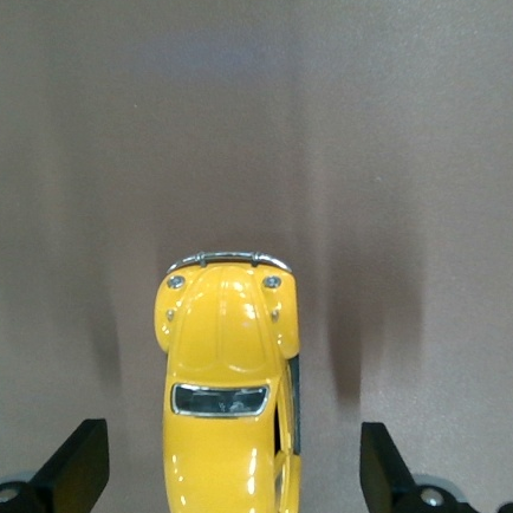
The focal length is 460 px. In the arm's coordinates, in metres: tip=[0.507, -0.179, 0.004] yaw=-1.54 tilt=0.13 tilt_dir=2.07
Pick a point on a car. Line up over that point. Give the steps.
Car: at (231, 409)
Going straight down, the gripper lands at: (238, 434)
Offset right in the image ≈ 0.002 m
Offset up in the image ≈ 0.022 m
Image right, in the arm's axes = (cos(yaw), sin(yaw)) = (cos(-1.54), sin(-1.54)) = (0.031, -1.000)
Image up, in the arm's axes = (-sin(yaw), cos(yaw)) = (1.000, 0.031)
Move = offset right × image right + offset up × image up = 0.002 × (0.031, -1.000) + 0.022 × (1.000, 0.031) = (0.022, -0.001) m
Target = tip + move = (0.507, -0.179) + (0.022, -0.001) = (0.529, -0.180) m
Length of the move = √(0.022² + (-0.001)²) = 0.022 m
Lined up to begin with (within 0.02 m)? 0.022 ≥ 0.02, so no
